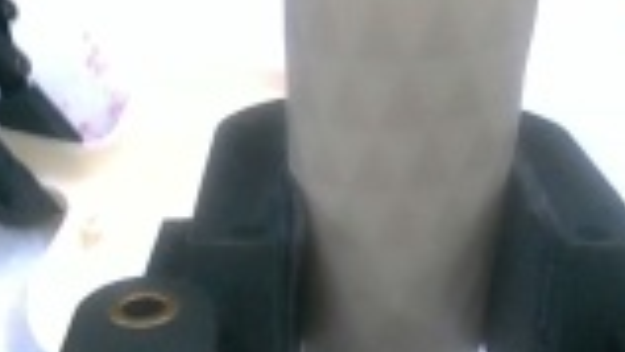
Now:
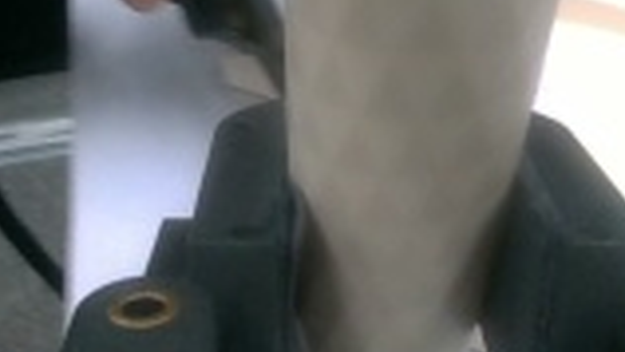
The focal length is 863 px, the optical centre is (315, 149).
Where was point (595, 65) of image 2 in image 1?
[195, 78]
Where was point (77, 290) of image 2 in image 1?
out of view
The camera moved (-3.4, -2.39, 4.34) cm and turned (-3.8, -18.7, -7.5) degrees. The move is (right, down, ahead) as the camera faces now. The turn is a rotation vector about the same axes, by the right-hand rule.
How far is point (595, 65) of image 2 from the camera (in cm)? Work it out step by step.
In image 1: (195, 78)
Lens distortion: small
Corrected for the turn = (195, 78) rotated by (3.8, 18.7, 7.5) degrees = (493, 22)
Shift in x = 493 − 595 = -102 px
Pixels from centre = 493 − 315 = 178 px
Depth = (focal length × move right − pixels from centre × move ahead) ÷ shift = (863 × (-3.4) − 178 × 4.34) ÷ (-102) = (-2934.2 − 772.52) ÷ (-102) = -3706.72 ÷ (-102) = 36.3 cm
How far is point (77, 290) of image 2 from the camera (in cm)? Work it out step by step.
In image 1: out of view, so can't triangulate
Estimated depth ≈ 29.5 cm
